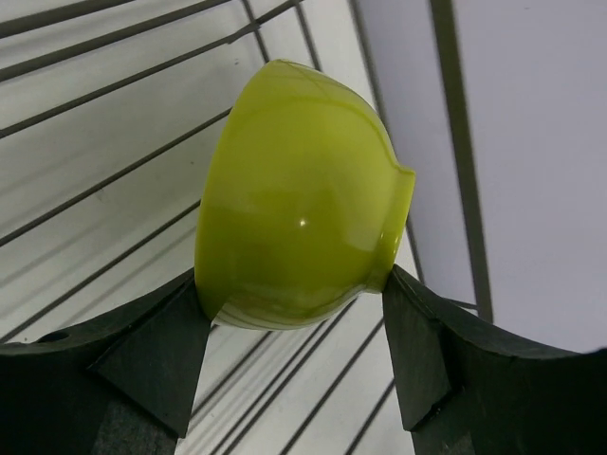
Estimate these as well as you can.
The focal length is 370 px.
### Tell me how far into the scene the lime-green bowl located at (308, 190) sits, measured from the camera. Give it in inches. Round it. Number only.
4

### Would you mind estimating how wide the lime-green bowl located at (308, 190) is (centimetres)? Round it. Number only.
7

